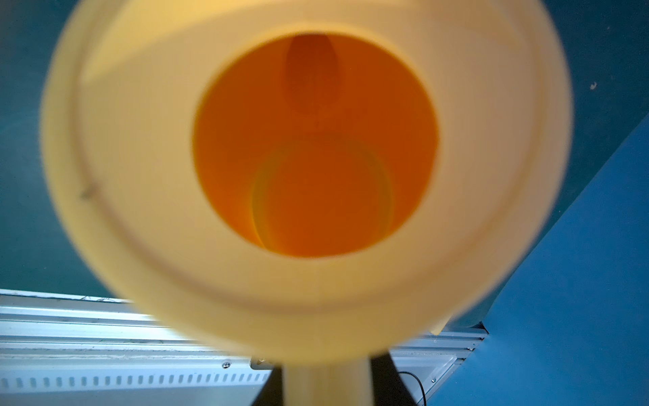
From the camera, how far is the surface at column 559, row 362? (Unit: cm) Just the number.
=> 35.0
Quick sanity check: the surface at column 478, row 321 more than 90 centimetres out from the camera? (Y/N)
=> N
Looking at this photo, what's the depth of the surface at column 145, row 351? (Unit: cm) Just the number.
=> 27.8
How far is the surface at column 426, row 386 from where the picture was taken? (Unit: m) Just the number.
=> 0.491
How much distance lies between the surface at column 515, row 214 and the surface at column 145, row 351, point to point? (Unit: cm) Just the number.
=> 38.6
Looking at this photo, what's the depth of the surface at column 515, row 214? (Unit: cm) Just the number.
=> 7.6
